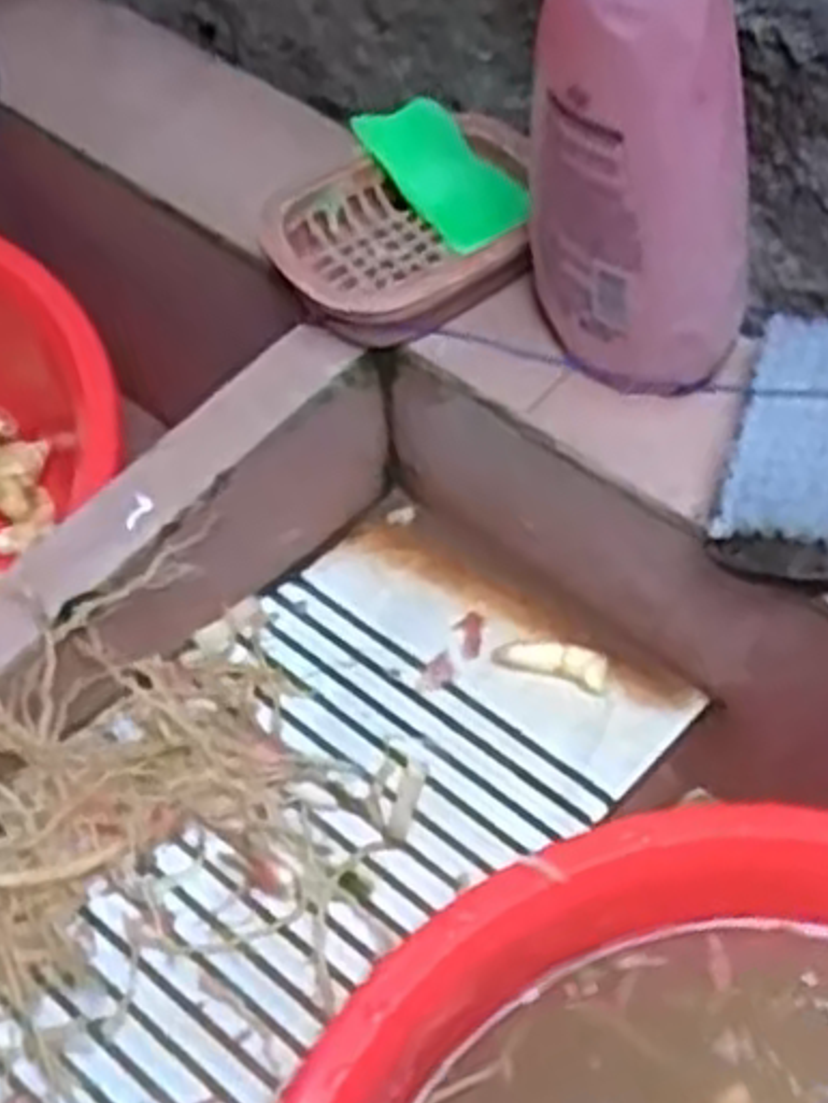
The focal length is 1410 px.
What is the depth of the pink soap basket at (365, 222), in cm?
65.6
